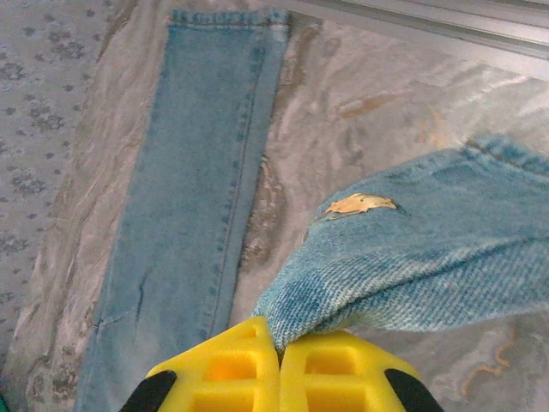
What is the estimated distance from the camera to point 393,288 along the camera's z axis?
0.09 m

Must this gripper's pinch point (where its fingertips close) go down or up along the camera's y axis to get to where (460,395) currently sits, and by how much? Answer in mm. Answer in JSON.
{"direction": "down", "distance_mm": 90}

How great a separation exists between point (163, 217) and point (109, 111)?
7.75 inches

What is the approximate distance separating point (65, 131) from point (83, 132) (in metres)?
0.06

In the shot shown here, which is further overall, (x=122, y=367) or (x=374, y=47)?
(x=122, y=367)

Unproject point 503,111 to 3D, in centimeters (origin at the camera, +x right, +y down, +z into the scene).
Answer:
(14.8, -6.2, 21.4)

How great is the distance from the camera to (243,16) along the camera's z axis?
340 mm

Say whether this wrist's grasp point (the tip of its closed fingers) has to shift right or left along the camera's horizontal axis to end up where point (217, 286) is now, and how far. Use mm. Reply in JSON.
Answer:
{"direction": "left", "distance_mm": 61}

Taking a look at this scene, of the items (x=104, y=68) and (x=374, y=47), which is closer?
(x=374, y=47)

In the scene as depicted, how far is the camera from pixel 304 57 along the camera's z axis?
300 mm

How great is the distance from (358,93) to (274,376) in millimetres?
251

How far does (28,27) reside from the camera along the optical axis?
17.71 inches

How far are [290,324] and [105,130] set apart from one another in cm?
49.3

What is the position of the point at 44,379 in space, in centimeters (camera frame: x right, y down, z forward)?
(-38.9, 29.1, 55.7)

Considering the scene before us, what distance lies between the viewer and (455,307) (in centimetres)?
9.0

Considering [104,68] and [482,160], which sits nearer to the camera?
[482,160]

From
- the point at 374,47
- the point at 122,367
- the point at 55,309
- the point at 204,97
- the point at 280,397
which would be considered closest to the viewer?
the point at 280,397

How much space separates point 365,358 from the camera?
67 millimetres

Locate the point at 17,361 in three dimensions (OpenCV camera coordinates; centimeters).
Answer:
(-48.1, 29.0, 61.9)

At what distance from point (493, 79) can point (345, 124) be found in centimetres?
10.5

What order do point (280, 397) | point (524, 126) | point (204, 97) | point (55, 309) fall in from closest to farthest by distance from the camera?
point (280, 397) → point (524, 126) → point (204, 97) → point (55, 309)

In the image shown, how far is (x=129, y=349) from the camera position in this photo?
16.81 inches

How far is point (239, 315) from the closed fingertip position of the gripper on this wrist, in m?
0.25

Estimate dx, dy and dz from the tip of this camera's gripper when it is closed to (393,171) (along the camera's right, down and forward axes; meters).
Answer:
(0.084, -0.061, 0.149)

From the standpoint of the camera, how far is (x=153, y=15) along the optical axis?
427 mm

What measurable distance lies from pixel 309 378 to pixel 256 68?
0.32m

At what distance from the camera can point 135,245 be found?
42.9 centimetres
